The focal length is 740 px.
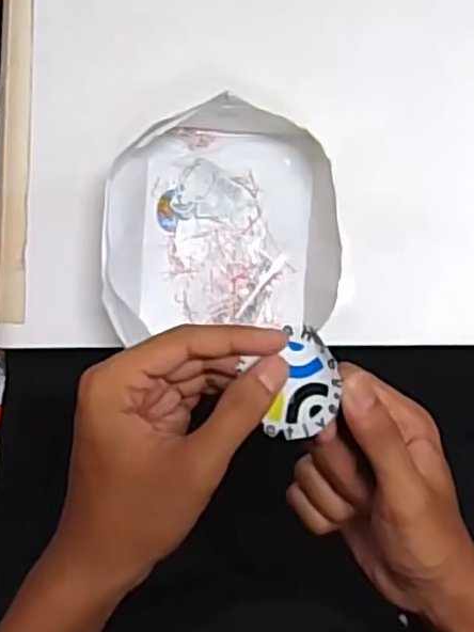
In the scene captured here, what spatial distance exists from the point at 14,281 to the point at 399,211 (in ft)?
0.96

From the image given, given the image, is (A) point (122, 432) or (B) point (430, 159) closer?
(A) point (122, 432)

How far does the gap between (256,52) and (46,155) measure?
0.591ft

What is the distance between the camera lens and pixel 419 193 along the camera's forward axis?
0.55m

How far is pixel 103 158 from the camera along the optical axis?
55.3 centimetres

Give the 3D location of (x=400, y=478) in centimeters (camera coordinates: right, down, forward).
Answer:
(7.7, 7.6, 35.3)

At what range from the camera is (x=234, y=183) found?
54.1 centimetres

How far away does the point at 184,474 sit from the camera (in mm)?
340

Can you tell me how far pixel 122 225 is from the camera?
0.51 metres

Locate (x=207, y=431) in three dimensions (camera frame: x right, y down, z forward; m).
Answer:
(-0.013, 0.052, 0.343)

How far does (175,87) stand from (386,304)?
0.23m

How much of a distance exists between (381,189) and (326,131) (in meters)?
0.06

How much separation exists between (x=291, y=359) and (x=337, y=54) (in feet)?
1.01

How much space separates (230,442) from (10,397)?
35.0 cm

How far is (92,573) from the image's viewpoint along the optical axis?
1.101ft

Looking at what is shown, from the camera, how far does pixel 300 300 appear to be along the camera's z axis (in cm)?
53.6

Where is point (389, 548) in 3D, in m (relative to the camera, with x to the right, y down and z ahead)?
(0.074, 0.111, 0.367)

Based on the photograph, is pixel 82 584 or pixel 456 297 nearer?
pixel 82 584

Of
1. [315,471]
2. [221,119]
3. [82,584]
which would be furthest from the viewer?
[221,119]

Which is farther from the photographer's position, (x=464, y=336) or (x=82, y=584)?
(x=464, y=336)

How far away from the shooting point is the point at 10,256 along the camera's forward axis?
0.55 m

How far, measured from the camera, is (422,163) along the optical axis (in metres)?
0.55

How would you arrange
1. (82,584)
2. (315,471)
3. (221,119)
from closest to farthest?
(82,584) < (315,471) < (221,119)
